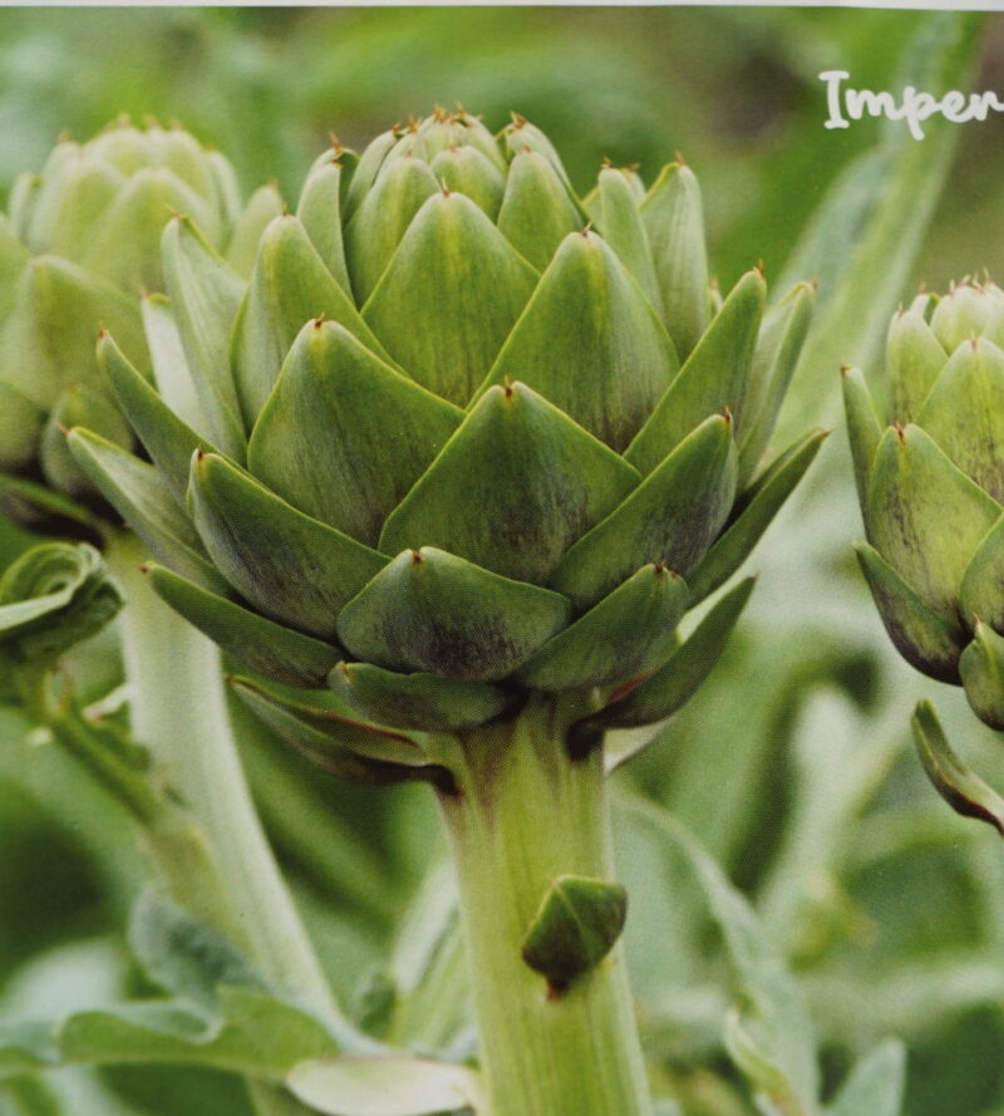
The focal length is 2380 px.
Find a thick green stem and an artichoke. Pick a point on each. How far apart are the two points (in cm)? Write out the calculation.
Thick green stem: pixel (207, 781), depth ~ 44.2 cm
Artichoke: pixel (458, 443), depth ~ 34.2 cm
Difference across the image ~ 7.5 cm
Depth difference = 44.2 - 34.2 = 10.0 cm
Straight-line distance = sqrt(difference across the image**2 + depth difference**2) = sqrt(7.5**2 + 10.0**2) = 12.5 cm
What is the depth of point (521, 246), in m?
0.361
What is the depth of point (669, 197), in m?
0.382
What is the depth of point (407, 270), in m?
0.354
